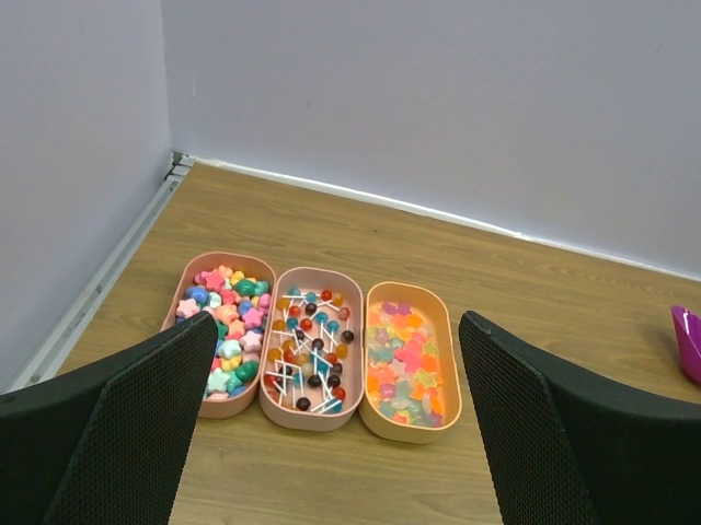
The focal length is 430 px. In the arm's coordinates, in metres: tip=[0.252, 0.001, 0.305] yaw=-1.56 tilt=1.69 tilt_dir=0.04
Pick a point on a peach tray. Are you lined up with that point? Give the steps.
Peach tray: pixel (217, 409)
Spot straight below the gripper: below the picture
Offset right in the picture ≈ -0.060 m
Offset up in the picture ≈ 0.102 m
Picture right, in the arm's axes = (cos(yaw), sin(yaw)) = (cos(-1.56), sin(-1.56)) = (0.011, -1.000)
Picture up, in the arm's axes = (-sin(yaw), cos(yaw)) = (1.000, 0.011)
Move = offset right · picture right + offset up · picture up = -0.060 · (0.011, -1.000) + 0.102 · (1.000, 0.011) = (0.101, 0.061) m
Goal = tip + move = (0.252, 0.001) + (0.101, 0.061) = (0.353, 0.062) m
Length of the move = √(0.101² + 0.061²) = 0.118 m
Lined up (within 0.02 m)? 0.118 ≥ 0.02, so no
